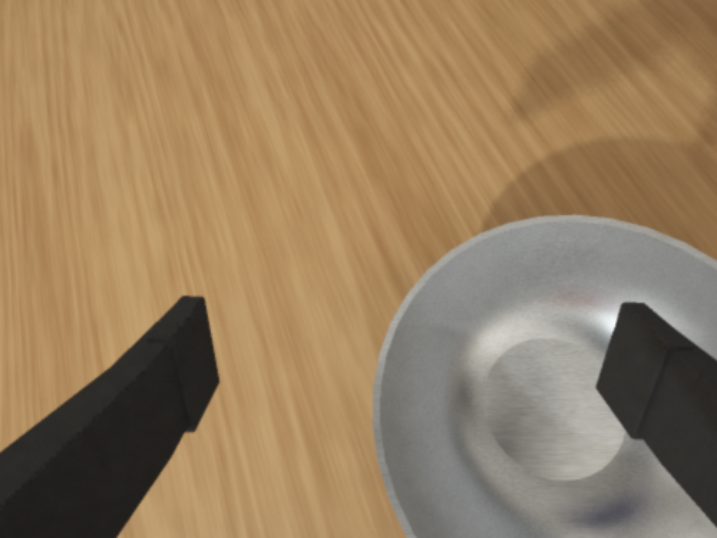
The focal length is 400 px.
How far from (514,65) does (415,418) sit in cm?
22.2

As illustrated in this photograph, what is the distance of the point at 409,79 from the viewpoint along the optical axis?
26.2cm

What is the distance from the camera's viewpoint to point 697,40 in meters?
0.222

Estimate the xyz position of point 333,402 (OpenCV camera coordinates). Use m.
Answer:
(-0.013, 0.071, 0.218)

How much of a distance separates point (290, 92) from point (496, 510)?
278mm

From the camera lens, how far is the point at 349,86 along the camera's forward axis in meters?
0.272

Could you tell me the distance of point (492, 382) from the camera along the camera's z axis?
7.79 inches

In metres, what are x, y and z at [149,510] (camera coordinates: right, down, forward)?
(-0.113, 0.130, 0.226)

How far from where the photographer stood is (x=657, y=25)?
0.230 m

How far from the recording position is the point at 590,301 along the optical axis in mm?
188

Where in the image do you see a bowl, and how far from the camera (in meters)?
[535,425], 0.189 meters

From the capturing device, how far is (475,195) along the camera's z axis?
229 millimetres

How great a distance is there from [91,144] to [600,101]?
364 mm

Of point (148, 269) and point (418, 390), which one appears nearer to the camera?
point (418, 390)

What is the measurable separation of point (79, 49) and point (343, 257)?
1.059ft

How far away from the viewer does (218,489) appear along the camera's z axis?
0.723 feet
